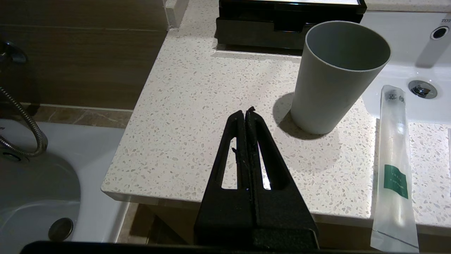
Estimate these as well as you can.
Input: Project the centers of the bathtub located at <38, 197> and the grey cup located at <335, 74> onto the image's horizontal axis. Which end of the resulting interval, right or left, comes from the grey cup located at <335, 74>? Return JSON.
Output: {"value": "right"}
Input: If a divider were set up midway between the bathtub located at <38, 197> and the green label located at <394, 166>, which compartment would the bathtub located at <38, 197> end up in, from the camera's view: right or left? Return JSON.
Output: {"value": "left"}
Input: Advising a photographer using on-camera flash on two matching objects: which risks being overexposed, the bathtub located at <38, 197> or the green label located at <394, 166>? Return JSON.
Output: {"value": "the green label"}
